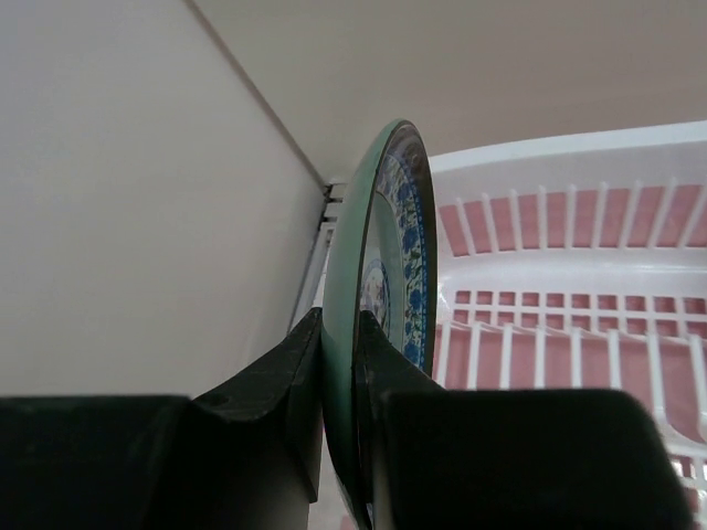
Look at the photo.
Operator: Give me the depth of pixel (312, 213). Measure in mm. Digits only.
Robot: 577
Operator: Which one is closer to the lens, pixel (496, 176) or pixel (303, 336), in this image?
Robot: pixel (303, 336)
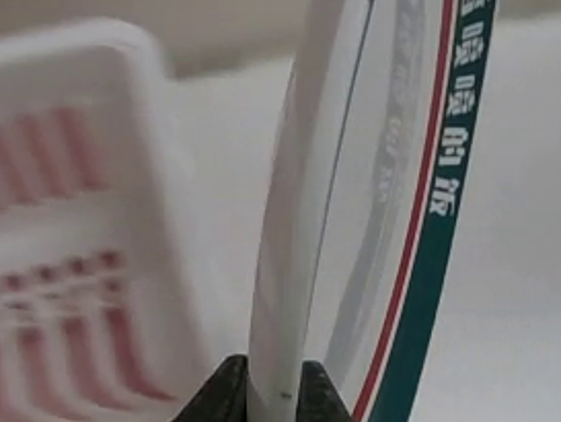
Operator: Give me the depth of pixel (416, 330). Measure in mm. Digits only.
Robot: 231
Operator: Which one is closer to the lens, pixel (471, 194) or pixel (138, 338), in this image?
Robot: pixel (138, 338)
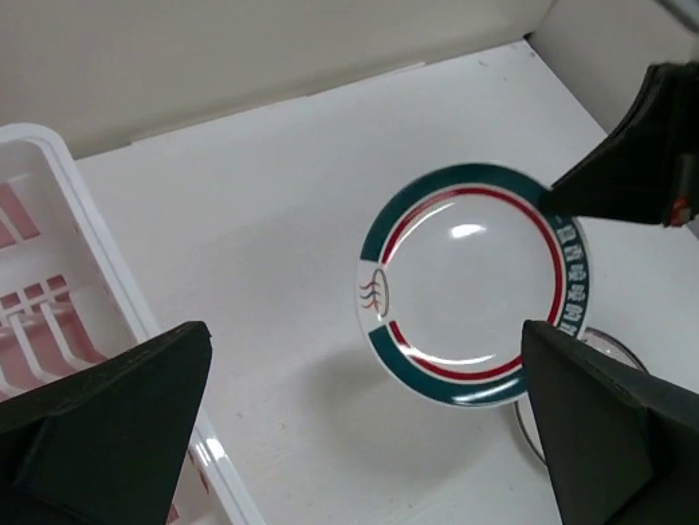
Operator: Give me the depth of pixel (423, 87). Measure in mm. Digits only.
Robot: 735
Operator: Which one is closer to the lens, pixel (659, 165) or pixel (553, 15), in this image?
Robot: pixel (659, 165)
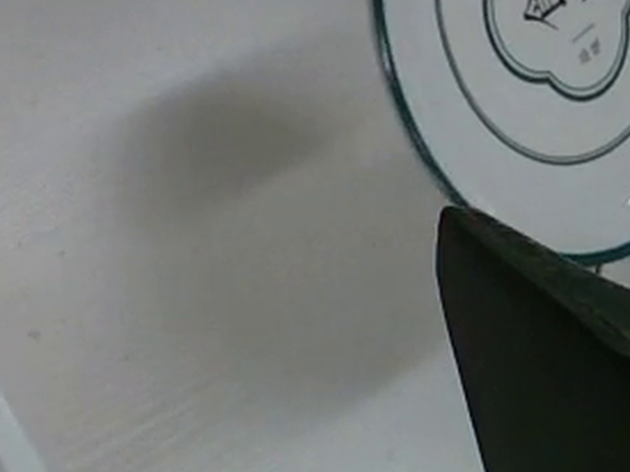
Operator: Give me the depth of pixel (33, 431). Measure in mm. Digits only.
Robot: 372
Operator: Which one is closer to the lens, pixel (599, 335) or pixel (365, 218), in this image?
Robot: pixel (599, 335)
